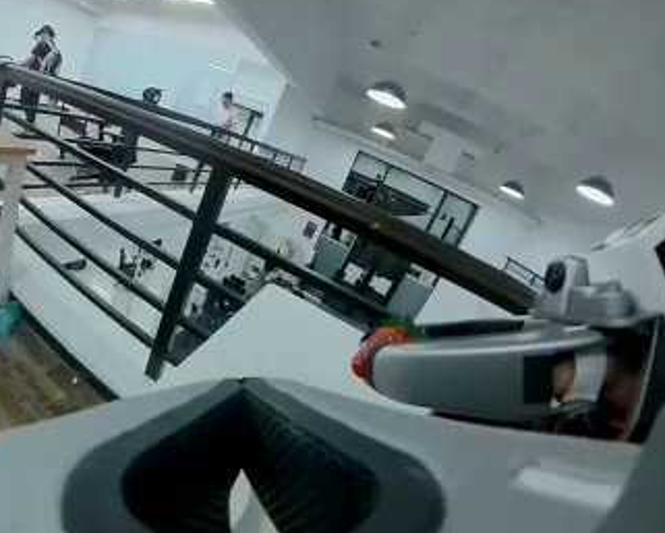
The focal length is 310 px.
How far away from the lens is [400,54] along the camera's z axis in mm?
4600

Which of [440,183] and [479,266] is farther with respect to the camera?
[440,183]

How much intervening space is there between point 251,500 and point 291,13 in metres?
4.564

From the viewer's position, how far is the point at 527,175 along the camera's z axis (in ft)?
24.069

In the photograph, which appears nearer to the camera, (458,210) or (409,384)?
(409,384)

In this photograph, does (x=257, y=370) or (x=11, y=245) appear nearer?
(x=257, y=370)

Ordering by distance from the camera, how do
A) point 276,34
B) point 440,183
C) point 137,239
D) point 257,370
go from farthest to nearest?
point 440,183 → point 276,34 → point 137,239 → point 257,370

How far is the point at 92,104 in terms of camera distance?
2.569ft

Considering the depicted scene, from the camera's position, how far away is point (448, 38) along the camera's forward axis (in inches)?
151.55

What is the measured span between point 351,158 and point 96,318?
23.774 feet

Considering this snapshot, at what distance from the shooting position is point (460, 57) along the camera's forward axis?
422.3cm

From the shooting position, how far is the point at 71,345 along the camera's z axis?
950 millimetres

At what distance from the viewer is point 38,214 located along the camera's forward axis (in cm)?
96.2

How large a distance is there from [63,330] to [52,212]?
1.160 m

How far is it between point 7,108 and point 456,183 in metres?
8.435

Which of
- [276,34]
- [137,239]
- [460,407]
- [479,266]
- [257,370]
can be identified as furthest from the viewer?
[276,34]

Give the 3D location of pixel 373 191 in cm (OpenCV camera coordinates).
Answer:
(107.0, -183.7, 784.5)

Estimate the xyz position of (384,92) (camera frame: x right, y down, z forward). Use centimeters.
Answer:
(77.2, -224.1, 383.7)

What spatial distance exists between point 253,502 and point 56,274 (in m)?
1.579

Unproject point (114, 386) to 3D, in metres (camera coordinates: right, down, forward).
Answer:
(-0.769, 0.475, 0.942)

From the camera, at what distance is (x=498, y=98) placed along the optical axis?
5.016 m

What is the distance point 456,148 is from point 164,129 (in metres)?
7.031

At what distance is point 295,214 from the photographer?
8909mm
